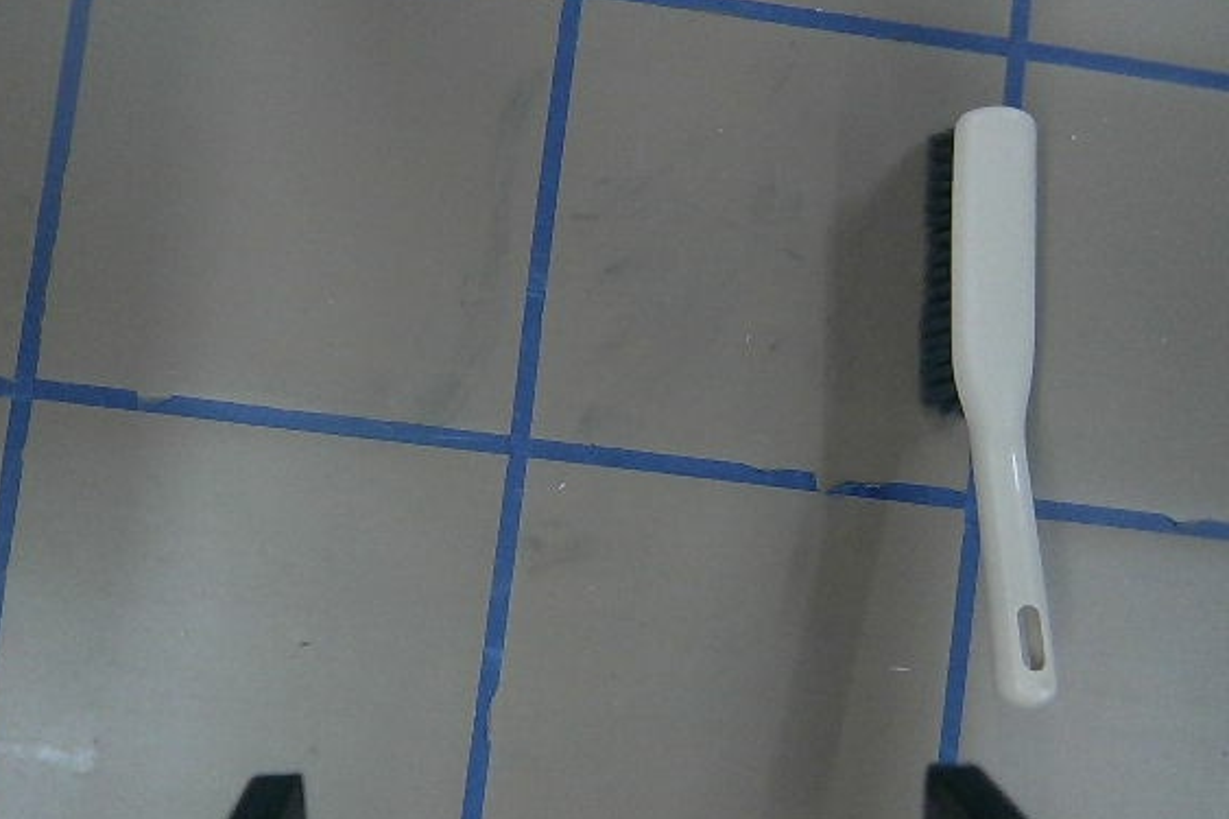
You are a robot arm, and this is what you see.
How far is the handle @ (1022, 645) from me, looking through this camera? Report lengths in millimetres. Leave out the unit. 452
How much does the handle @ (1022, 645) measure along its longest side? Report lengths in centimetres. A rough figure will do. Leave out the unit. 13
